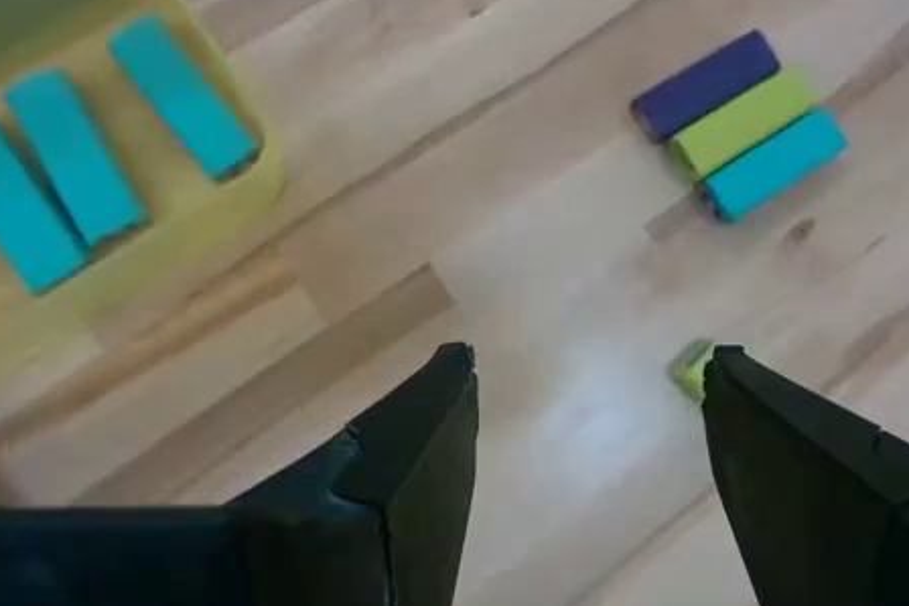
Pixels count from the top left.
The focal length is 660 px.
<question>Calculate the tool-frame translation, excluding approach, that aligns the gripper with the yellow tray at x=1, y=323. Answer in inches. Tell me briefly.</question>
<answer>You'd move 9.3 inches left and 2.5 inches down.</answer>
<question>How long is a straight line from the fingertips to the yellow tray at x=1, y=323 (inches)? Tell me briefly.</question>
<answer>Estimated at 11.4 inches.</answer>
